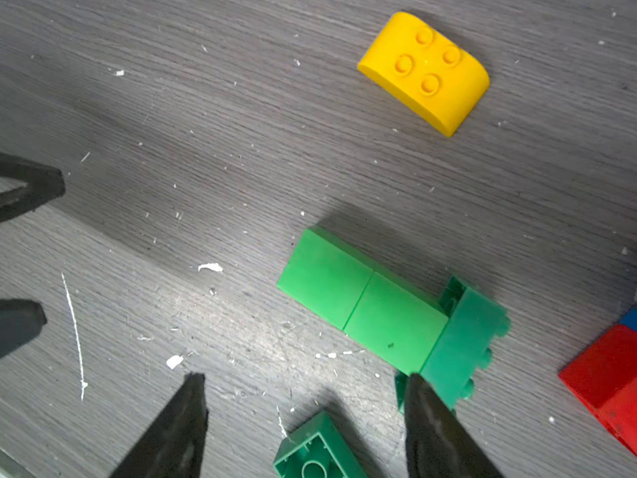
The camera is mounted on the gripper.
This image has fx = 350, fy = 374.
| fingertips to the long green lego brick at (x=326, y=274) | 7.1 centimeters. |
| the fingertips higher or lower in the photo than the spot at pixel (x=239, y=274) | Lower. |
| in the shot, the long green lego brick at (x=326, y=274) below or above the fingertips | Above. |
